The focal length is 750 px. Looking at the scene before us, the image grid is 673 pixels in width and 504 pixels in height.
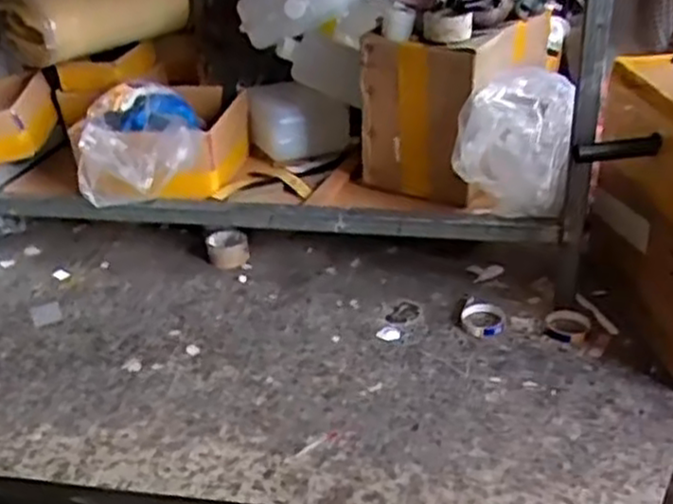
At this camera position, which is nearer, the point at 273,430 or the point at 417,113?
the point at 273,430

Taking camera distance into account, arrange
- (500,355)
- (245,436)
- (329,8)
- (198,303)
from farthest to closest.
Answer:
(329,8)
(198,303)
(500,355)
(245,436)

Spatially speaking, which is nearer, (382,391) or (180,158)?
(382,391)

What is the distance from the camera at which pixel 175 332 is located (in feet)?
4.573

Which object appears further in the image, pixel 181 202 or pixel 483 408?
pixel 181 202

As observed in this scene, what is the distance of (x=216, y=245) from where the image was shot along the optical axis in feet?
5.203

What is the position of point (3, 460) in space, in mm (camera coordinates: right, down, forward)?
(-500, 314, 1126)

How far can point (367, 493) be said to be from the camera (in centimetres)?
104.8

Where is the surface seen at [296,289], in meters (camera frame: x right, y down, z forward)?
(-0.079, 0.077, 1.505)

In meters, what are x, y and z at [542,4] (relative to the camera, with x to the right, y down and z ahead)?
(0.408, -0.487, 1.513)

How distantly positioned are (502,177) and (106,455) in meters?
0.815

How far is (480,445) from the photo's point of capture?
1105 mm

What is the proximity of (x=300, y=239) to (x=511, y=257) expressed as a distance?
1.450 feet

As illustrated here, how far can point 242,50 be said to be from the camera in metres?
1.726

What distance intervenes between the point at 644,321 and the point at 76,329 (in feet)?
3.420

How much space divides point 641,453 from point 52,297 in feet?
3.659

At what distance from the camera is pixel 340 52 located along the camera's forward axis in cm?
162.2

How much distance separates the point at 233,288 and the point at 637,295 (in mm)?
766

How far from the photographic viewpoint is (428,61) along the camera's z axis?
4.192 feet

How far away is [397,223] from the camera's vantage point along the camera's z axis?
134.3 cm

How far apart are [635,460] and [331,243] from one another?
76.2cm

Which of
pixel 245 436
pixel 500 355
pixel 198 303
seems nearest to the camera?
pixel 245 436

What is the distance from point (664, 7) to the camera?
1920 millimetres
